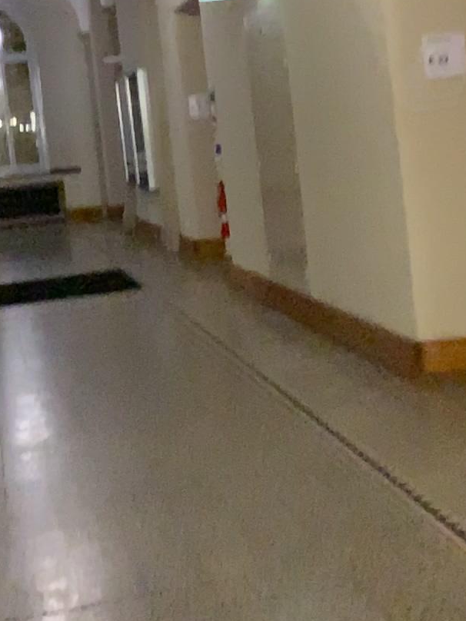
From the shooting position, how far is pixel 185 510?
176 inches

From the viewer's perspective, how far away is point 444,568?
3737 millimetres

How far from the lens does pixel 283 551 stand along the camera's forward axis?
4.02 metres

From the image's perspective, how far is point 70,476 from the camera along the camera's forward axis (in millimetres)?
4962

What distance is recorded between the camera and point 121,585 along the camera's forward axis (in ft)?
12.7
